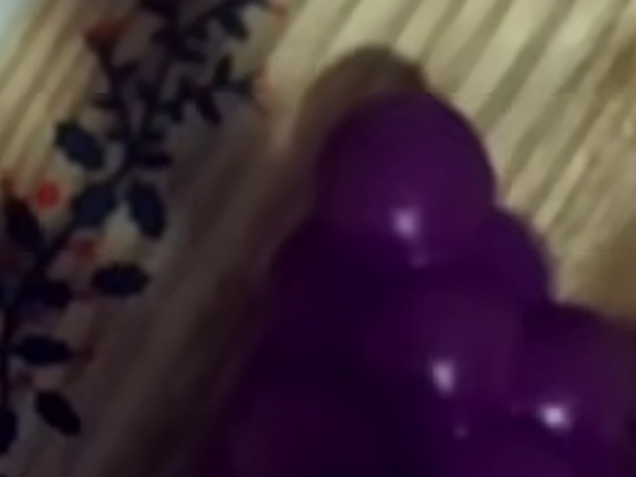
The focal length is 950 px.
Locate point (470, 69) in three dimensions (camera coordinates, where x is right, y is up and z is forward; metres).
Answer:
(0.020, 0.023, 0.124)

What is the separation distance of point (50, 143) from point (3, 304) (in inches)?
1.05

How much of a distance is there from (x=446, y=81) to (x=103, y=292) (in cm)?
5.8

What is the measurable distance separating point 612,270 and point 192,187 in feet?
0.198

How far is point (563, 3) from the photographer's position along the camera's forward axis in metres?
0.121

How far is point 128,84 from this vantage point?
0.130 m

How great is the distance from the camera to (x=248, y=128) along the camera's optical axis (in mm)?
129

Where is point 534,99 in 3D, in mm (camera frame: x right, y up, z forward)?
(29, 19, 124)

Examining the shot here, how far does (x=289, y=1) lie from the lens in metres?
0.124

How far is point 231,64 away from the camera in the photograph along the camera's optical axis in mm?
127

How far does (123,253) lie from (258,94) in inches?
1.20

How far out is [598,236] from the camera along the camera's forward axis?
0.421 ft

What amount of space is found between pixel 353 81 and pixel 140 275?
0.136ft

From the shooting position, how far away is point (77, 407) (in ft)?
0.466

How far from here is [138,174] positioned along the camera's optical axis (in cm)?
13.2

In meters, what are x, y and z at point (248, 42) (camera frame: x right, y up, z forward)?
(-0.010, 0.026, 0.126)

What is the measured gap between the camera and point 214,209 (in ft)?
0.434

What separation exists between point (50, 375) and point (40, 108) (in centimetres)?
4.1
